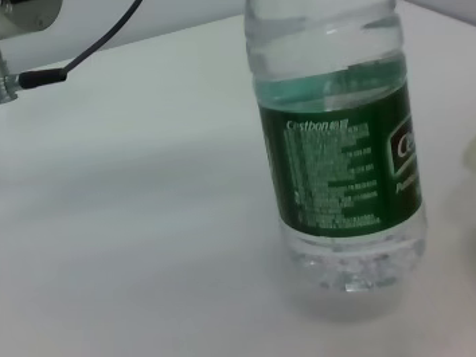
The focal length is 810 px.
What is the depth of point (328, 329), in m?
0.38
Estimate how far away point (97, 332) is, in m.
0.40
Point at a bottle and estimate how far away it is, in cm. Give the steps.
Location: (323, 30)
Edge pixels: (256, 93), (405, 64)
Size in pixels = √((405 − 256)² + (93 − 64)²) = 152 px
Actual size ≈ 5.7 cm
Distance from the camera = focal length × actual size ÷ size in pixels = 810 × 5.7 ÷ 152 = 30.4 cm
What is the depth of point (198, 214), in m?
0.49
